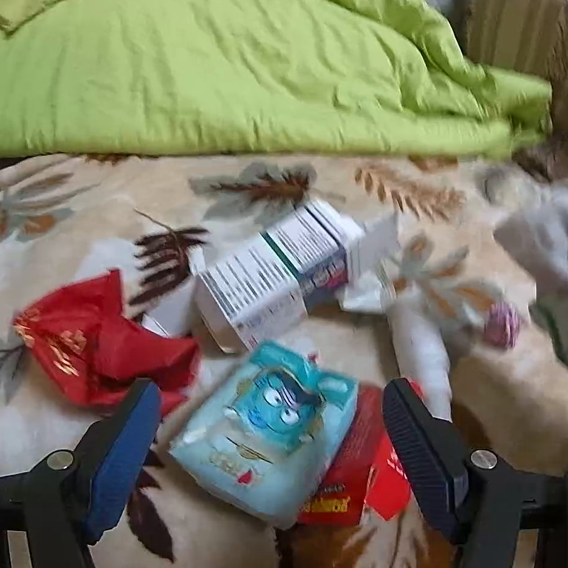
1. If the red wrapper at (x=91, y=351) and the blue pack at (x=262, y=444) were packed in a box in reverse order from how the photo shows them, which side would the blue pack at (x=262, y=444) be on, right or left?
left
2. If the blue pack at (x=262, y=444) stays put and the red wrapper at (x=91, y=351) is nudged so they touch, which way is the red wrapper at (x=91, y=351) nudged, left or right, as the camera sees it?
right
